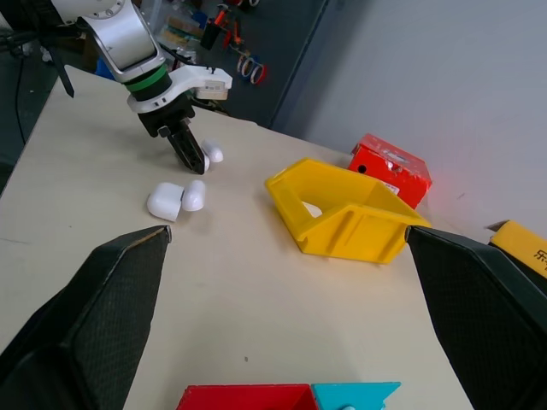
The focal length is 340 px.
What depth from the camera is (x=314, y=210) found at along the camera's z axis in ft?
1.511

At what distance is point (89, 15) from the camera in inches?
12.19

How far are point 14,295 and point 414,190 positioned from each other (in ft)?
2.150

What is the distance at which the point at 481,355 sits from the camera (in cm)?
6.8

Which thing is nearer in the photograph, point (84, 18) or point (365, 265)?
point (84, 18)

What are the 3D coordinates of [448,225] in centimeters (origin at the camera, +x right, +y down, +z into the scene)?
(42.2, 4.9, 79.8)

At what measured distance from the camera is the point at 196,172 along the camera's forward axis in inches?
17.99

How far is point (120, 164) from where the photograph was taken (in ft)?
1.287

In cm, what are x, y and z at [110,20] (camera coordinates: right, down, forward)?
(-15.3, -17.5, 31.9)

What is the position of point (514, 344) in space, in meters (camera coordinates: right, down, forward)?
(0.044, 0.025, 0.060)

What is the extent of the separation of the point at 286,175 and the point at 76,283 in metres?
0.398

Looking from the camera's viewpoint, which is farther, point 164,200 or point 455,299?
point 164,200

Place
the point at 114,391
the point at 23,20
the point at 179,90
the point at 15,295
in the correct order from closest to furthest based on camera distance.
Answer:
the point at 114,391 < the point at 15,295 < the point at 23,20 < the point at 179,90

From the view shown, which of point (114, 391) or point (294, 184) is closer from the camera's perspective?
point (114, 391)

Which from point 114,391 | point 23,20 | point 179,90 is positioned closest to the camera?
point 114,391

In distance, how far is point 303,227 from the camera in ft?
1.227

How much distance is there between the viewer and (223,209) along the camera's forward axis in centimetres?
40.7

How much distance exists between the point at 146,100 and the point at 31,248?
0.664 ft

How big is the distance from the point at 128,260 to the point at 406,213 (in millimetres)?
444

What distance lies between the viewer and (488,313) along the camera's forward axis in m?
0.066

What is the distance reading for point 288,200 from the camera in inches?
16.44

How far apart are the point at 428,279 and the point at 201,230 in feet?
0.946

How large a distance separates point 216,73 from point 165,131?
0.098 m
